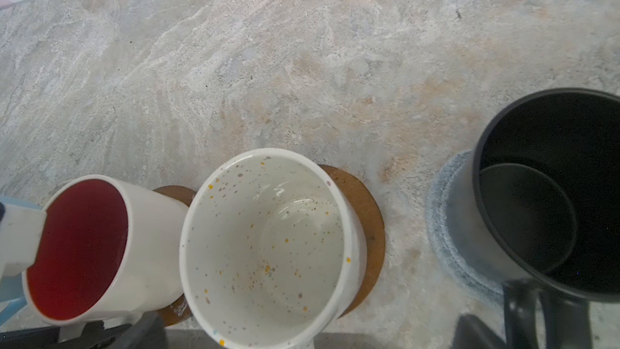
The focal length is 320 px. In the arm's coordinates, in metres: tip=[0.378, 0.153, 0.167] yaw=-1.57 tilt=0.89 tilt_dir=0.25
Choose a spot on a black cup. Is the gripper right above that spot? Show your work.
Black cup: at (578, 211)
Going straight down, the gripper lands at: (338, 317)
Offset right in the picture: about 0.137 m
Offset up in the picture: about 0.052 m
Picture right, in the arm's axes = (cos(yaw), sin(yaw)) = (cos(-1.57), sin(-1.57)) = (0.001, -1.000)
Picture up, in the arm's axes = (-sin(yaw), cos(yaw)) = (1.000, 0.001)
Move = offset right * picture right + offset up * picture up = 0.137 * (0.001, -1.000) + 0.052 * (1.000, 0.001) = (0.052, -0.137) m
New position = tip + move = (0.378, 0.153) + (0.052, -0.137) = (0.430, 0.016) m
Length of the move = sqrt(0.052^2 + (-0.137)^2) = 0.147 m
Lined up (within 0.02 m)? 0.147 >= 0.02, so no
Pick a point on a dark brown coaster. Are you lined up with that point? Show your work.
Dark brown coaster: at (377, 247)
Going straight down, the gripper lands at: (338, 317)
Offset right in the picture: about 0.012 m
Offset up in the picture: about 0.036 m
Picture right, in the arm's axes = (cos(yaw), sin(yaw)) = (cos(-1.57), sin(-1.57)) = (0.001, -1.000)
Picture up, in the arm's axes = (-sin(yaw), cos(yaw)) = (1.000, 0.001)
Move = offset right * picture right + offset up * picture up = 0.012 * (0.001, -1.000) + 0.036 * (1.000, 0.001) = (0.036, -0.012) m
New position = tip + move = (0.378, 0.153) + (0.036, -0.012) = (0.414, 0.141) m
Length of the move = sqrt(0.036^2 + (-0.012)^2) = 0.038 m
Lined up (within 0.02 m)? 0.038 >= 0.02, so no
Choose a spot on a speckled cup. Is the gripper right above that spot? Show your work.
Speckled cup: at (271, 239)
Going straight down, the gripper lands at: (338, 317)
Offset right in the picture: about -0.065 m
Offset up in the picture: about 0.044 m
Picture right, in the arm's axes = (cos(yaw), sin(yaw)) = (cos(-1.57), sin(-1.57)) = (0.001, -1.000)
Picture up, in the arm's axes = (-sin(yaw), cos(yaw)) = (1.000, 0.001)
Move = offset right * picture right + offset up * picture up = -0.065 * (0.001, -1.000) + 0.044 * (1.000, 0.001) = (0.044, 0.065) m
New position = tip + move = (0.378, 0.153) + (0.044, 0.065) = (0.422, 0.218) m
Length of the move = sqrt(0.044^2 + 0.065^2) = 0.078 m
Lined up (within 0.02 m)? 0.078 >= 0.02, so no
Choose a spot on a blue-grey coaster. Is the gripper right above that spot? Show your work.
Blue-grey coaster: at (485, 289)
Going straight down, the gripper lands at: (338, 317)
Offset right in the picture: about 0.079 m
Offset up in the picture: about 0.011 m
Picture right, in the arm's axes = (cos(yaw), sin(yaw)) = (cos(-1.57), sin(-1.57)) = (0.001, -1.000)
Picture up, in the arm's axes = (-sin(yaw), cos(yaw)) = (1.000, 0.001)
Move = offset right * picture right + offset up * picture up = 0.079 * (0.001, -1.000) + 0.011 * (1.000, 0.001) = (0.011, -0.079) m
New position = tip + move = (0.378, 0.153) + (0.011, -0.079) = (0.389, 0.074) m
Length of the move = sqrt(0.011^2 + (-0.079)^2) = 0.080 m
Lined up (within 0.02 m)? 0.080 >= 0.02, so no
